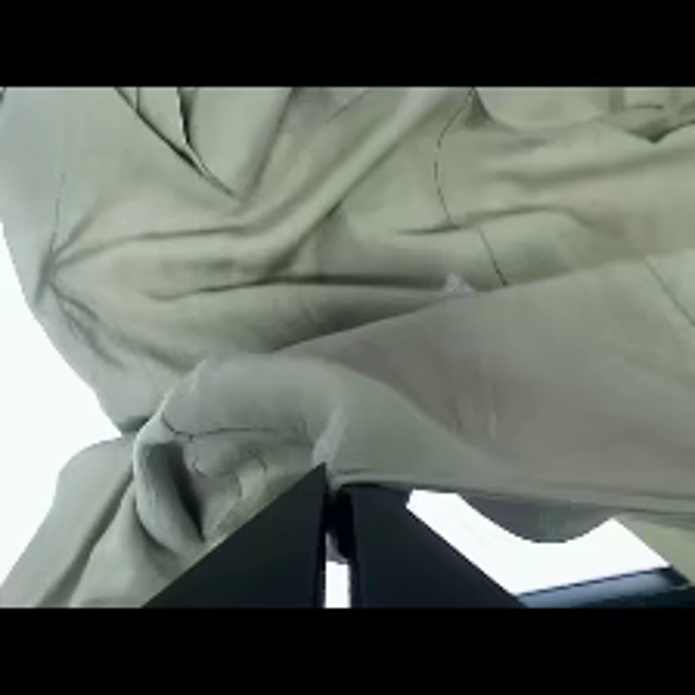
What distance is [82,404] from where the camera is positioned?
43.2 centimetres

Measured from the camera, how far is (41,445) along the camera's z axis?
43.3 centimetres

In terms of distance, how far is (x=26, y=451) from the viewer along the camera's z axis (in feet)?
1.42
